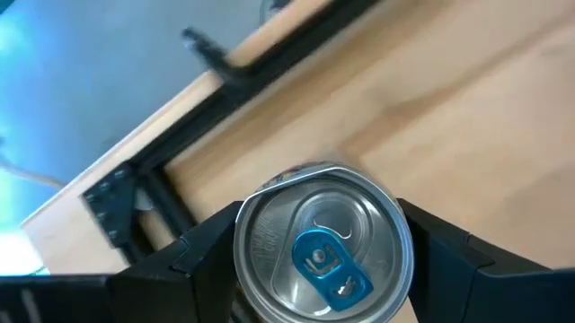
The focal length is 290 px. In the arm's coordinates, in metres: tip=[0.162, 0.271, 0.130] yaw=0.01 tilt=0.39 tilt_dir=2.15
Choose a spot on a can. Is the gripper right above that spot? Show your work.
Can: pixel (324, 243)
Spot straight below the gripper: (316, 214)
Offset right in the picture ≈ 0.006 m
Offset up in the picture ≈ -0.002 m
Picture right, in the arm's axes = (cos(yaw), sin(yaw)) = (cos(0.01), sin(0.01)) = (1.000, 0.010)
Picture up, in the arm's axes = (-sin(yaw), cos(yaw)) = (-0.010, 1.000)
Move = offset right × picture right + offset up × picture up = 0.006 × (1.000, 0.010) + (-0.002) × (-0.010, 1.000) = (0.006, -0.002) m
Goal = tip + move = (0.162, 0.271) + (0.006, -0.002) = (0.168, 0.269) m
Distance to move = √(0.006² + (-0.002)²) = 0.006 m
Lined up (within 0.02 m)? 0.006 < 0.02, so yes
